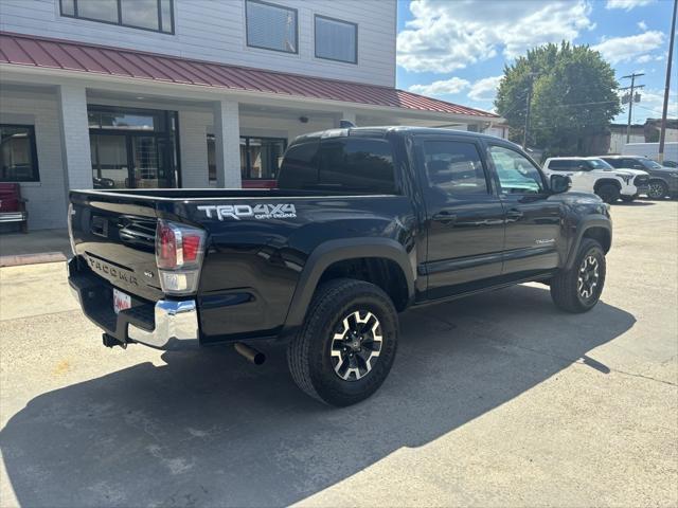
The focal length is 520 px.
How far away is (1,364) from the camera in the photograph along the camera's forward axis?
4203 mm

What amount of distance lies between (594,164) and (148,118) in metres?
17.4

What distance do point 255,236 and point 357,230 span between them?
2.63 feet

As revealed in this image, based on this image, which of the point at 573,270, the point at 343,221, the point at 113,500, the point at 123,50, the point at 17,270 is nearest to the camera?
the point at 113,500

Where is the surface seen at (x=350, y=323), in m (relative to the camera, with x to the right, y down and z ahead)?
(0.08, 0.47, 3.51)

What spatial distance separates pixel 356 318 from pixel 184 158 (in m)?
12.1

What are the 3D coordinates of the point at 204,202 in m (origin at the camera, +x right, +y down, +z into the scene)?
(-0.73, -0.28, 2.81)

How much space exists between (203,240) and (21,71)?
314 inches

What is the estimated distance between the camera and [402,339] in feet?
16.2

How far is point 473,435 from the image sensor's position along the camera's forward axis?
3.16 m

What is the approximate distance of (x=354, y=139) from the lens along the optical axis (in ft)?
14.1

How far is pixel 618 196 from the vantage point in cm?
2102

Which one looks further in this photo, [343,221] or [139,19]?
[139,19]

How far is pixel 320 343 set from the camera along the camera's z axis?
10.8 ft

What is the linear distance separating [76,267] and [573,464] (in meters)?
3.61

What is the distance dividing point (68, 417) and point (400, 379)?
233 cm

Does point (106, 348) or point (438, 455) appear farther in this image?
point (106, 348)

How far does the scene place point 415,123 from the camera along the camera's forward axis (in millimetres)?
17984

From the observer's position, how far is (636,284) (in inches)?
287

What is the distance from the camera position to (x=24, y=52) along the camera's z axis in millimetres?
9297

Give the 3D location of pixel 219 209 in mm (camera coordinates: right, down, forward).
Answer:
(-657, -248, 2846)

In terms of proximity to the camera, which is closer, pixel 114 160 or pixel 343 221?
pixel 343 221

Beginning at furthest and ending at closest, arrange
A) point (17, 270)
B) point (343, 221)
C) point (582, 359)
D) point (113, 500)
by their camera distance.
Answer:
point (17, 270)
point (582, 359)
point (343, 221)
point (113, 500)
